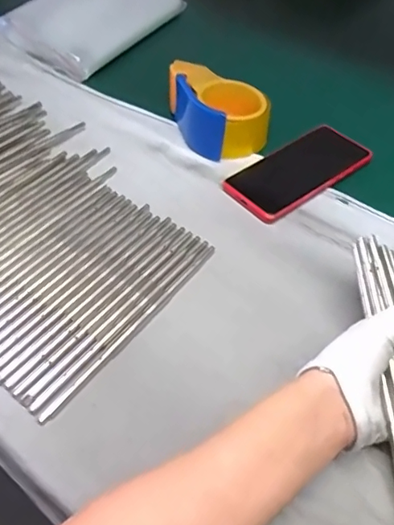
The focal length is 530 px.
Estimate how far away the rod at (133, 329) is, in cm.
46.0
